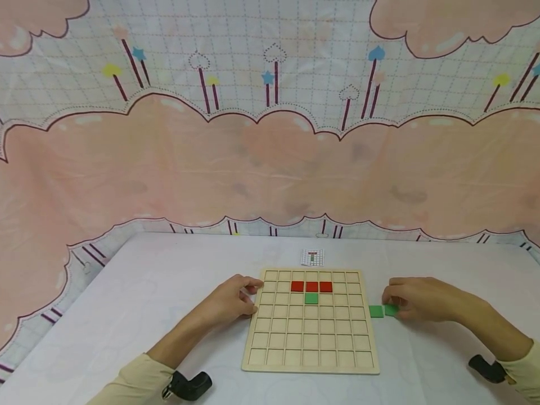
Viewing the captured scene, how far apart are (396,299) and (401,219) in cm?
20.2

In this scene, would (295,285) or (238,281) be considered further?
(295,285)

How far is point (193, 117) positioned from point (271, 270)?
1.242 feet

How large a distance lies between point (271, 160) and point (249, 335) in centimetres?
35.9

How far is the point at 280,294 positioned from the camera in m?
0.551

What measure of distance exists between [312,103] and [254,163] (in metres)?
0.178

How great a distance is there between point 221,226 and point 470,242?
0.625 meters

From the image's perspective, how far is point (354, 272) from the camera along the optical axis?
579 millimetres

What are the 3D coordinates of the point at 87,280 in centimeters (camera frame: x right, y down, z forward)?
(-38.7, 18.5, 63.5)

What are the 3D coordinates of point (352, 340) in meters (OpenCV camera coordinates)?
(0.144, 0.267, 0.457)

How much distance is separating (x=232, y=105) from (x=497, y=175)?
529 millimetres

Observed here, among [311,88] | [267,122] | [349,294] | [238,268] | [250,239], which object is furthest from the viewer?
[250,239]

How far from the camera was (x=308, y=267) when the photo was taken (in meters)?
0.606

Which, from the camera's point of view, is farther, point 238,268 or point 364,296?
point 238,268

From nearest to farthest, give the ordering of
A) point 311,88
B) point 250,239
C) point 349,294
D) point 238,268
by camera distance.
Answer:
point 311,88 < point 349,294 < point 238,268 < point 250,239

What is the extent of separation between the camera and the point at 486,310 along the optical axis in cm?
35.3

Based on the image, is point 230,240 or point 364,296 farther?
point 230,240

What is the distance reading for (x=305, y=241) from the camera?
2.236ft

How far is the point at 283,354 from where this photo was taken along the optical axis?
45.4 cm

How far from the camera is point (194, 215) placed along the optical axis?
2.264 feet

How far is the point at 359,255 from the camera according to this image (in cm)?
62.2

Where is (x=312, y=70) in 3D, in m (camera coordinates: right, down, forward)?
(0.066, -0.227, 0.413)

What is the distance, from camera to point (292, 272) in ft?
1.954
